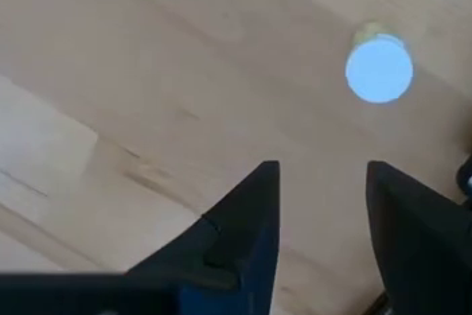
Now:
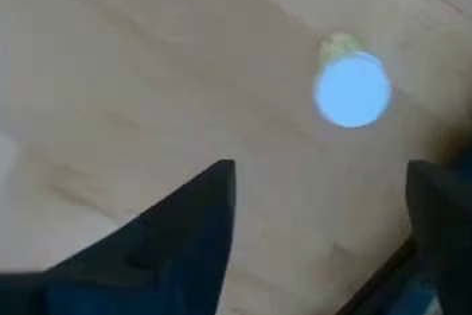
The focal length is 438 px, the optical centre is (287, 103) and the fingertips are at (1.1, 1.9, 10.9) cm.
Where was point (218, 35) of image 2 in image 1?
[262, 30]
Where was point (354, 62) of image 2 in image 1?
[378, 43]
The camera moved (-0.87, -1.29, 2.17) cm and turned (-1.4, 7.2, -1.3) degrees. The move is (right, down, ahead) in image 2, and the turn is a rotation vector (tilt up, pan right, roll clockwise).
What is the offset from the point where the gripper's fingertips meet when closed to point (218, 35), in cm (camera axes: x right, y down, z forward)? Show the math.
Match in image 1: (262, 30)
Lens distortion: small
Corrected for the turn = (262, 30) rotated by (1.4, -7.2, 1.3) degrees = (208, 17)
Disparity in y = 17 - 35 = -18 px
Pixels from centre = 17 - 103 = -86 px
Depth = (focal length * move down - pixels from centre * move ahead) / disparity = (438 * (-1.29) - (-86) * 2.17) / (-18) = (-565.02 - (-186.62)) / (-18) = -378.4 / (-18) = 21.0 cm
Right of the camera = (x - centre x) * depth / focal length = (218 - 287) * 21.0 / 438 = -3.3 cm
Down from the camera = (y - centre y) * depth / focal length = (35 - 103) * 21.0 / 438 = -3.3 cm
Offset = (right, down, depth) - fingertips = (-3.3, -3.3, 21.0) - (1.1, 1.9, 10.9) = (-4.4, -5.2, 10.1) cm
If I closed now, would that point be between the fingertips? no
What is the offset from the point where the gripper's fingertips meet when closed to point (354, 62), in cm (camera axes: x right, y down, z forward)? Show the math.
Match in image 1: (378, 43)
Lens distortion: small
Corrected for the turn = (378, 43) rotated by (1.4, -7.2, 1.3) degrees = (323, 35)
Disparity in x = 323 - 354 = -31 px
Pixels from centre = 323 - 287 = 36 px
Depth = (focal length * move right - pixels from centre * move ahead) / disparity = (438 * (-0.87) - 36 * 2.17) / (-31) = (-381.06 - 78.12) / (-31) = -459.18 / (-31) = 14.8 cm
Right of the camera = (x - centre x) * depth / focal length = (354 - 287) * 14.8 / 438 = 2.3 cm
Down from the camera = (y - centre y) * depth / focal length = (62 - 103) * 14.8 / 438 = -1.4 cm
Offset = (right, down, depth) - fingertips = (2.3, -1.4, 14.8) - (1.1, 1.9, 10.9) = (1.2, -3.3, 3.9) cm
If I closed now, would that point be between the fingertips? no
